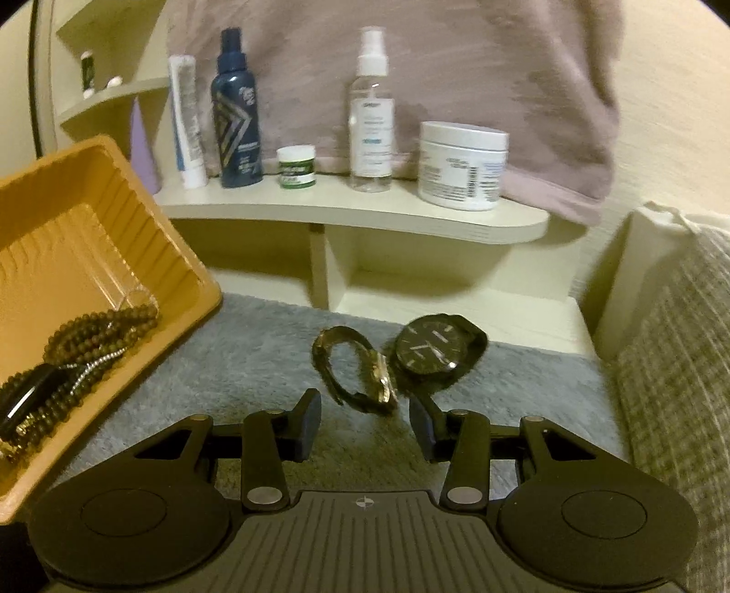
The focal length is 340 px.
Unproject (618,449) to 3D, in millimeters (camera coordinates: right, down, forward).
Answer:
(169, 88, 162)

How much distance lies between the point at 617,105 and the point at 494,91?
11.2 centimetres

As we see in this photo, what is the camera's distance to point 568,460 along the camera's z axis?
6.6cm

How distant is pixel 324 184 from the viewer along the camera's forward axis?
0.27m

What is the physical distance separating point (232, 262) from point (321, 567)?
378mm

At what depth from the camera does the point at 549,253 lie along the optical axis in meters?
0.29

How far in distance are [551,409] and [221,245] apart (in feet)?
1.24

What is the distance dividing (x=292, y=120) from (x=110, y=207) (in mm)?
194

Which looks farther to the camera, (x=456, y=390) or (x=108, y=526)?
(x=456, y=390)

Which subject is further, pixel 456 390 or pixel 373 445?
pixel 456 390

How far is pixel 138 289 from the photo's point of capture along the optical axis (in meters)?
0.28

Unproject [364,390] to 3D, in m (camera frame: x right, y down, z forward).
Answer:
(0.004, 0.048, 0.217)

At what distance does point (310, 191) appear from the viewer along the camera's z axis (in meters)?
0.26

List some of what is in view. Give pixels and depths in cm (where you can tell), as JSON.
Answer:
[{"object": "blue spray bottle", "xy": [237, 114], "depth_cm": 24.6}, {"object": "white jar", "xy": [461, 164], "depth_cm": 20.2}, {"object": "black band", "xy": [27, 397]}, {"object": "checked cushion", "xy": [675, 365]}, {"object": "cream shelf", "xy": [356, 214], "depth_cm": 22.3}, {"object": "black watch", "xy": [434, 351], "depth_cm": 19.8}]

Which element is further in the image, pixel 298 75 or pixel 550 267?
pixel 550 267

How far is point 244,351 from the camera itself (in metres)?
0.25

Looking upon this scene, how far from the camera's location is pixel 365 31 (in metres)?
0.18

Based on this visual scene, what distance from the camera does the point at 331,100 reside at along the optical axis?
0.822 feet
